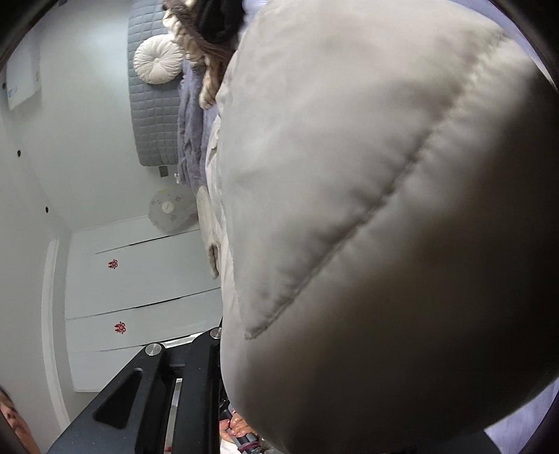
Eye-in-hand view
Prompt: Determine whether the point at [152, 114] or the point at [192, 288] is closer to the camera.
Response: The point at [152, 114].

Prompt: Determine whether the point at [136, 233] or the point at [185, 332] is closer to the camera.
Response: The point at [185, 332].

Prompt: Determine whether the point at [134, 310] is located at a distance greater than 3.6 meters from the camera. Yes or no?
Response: No.

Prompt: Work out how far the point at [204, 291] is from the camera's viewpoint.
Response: 1.96 meters.

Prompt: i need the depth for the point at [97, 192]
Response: 1.58 meters.

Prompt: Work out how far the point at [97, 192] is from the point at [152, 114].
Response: 1.06 meters.

